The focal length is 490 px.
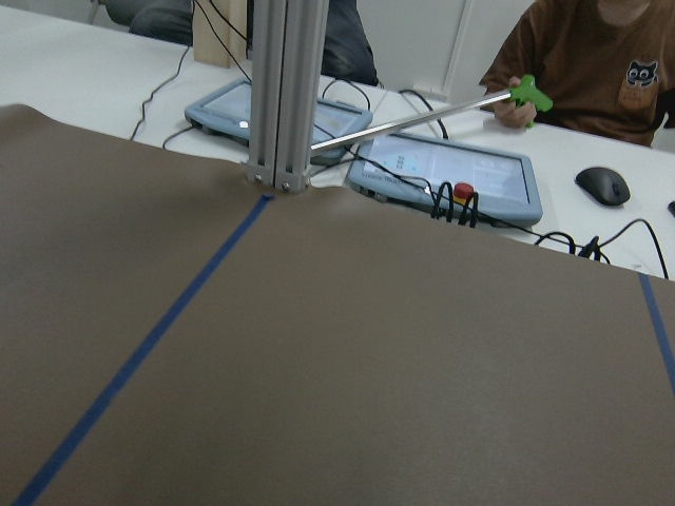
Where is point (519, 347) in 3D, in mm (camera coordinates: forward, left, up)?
(401, -148, -79)

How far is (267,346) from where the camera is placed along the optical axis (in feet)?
1.21

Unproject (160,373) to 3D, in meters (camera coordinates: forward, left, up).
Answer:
(0.337, 0.123, -0.085)

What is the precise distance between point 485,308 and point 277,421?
0.21 meters

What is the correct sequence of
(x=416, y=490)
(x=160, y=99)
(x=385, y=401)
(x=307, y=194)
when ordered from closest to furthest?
(x=416, y=490) < (x=385, y=401) < (x=307, y=194) < (x=160, y=99)

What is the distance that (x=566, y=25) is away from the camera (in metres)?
1.21

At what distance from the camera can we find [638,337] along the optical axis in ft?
1.41

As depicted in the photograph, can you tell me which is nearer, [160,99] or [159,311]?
[159,311]

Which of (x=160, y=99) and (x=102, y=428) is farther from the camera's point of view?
(x=160, y=99)

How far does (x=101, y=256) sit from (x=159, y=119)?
1.752 feet

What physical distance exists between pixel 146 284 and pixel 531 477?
32.0cm

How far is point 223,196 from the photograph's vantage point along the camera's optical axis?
0.52m

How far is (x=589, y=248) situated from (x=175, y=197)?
471mm

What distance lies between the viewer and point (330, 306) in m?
0.41

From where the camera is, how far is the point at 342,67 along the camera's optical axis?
4.052 ft

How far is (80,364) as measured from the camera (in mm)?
334

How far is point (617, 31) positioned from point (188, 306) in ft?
4.12

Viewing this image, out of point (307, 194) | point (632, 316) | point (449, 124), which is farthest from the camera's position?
point (449, 124)

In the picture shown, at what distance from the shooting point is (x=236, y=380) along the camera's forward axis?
341 millimetres

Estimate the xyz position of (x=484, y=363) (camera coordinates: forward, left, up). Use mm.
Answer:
(383, -114, -88)

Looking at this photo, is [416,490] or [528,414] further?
[528,414]

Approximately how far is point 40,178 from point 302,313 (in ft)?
1.06

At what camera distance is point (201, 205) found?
0.50 m
